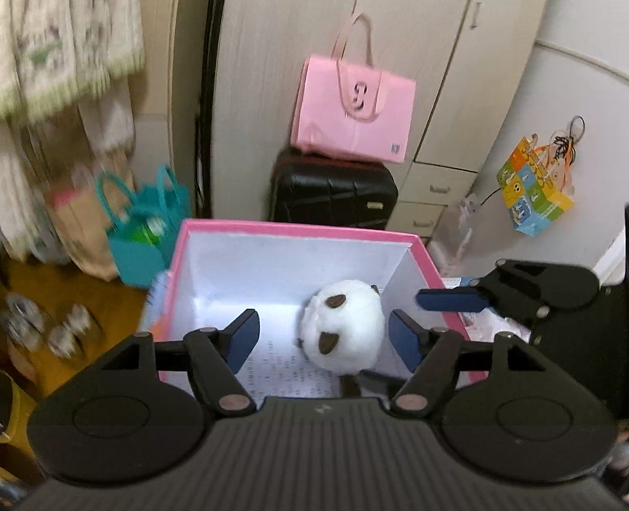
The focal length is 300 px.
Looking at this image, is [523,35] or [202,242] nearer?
[202,242]

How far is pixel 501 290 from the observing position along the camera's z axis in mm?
165

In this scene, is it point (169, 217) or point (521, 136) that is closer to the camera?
point (169, 217)

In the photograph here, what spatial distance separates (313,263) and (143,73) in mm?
927

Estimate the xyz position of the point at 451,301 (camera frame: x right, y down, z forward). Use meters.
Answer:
(0.095, 0.032, 0.193)

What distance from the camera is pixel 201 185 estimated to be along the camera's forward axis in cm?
100.8

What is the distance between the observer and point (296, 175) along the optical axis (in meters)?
0.77

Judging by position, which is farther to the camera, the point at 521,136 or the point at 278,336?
the point at 521,136

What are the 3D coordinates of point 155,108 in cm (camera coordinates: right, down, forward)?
(-54.0, -48.9, 82.9)

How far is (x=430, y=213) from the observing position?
4.076 feet

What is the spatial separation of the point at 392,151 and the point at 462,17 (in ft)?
1.75

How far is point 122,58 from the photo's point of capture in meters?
0.55

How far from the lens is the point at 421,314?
0.832 ft

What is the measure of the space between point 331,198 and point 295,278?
55.8 cm

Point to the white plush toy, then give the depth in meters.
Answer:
(344, 327), 0.236 meters

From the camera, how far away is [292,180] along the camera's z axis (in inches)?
30.40

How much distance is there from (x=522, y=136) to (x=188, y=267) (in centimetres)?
117.2

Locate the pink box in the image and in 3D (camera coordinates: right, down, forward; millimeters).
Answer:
(297,228), at (-13, -21, 242)

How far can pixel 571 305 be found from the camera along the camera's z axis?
0.12 meters
